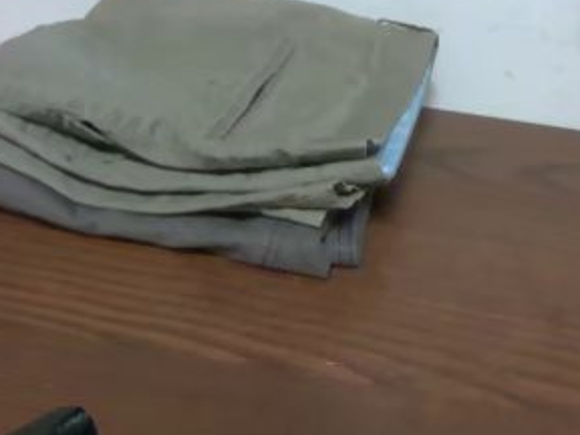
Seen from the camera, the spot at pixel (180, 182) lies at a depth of 16.2 inches.
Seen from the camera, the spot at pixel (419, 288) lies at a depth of 14.9 inches.
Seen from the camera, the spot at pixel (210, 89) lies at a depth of 18.3 inches.
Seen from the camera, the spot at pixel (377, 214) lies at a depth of 17.4 inches.
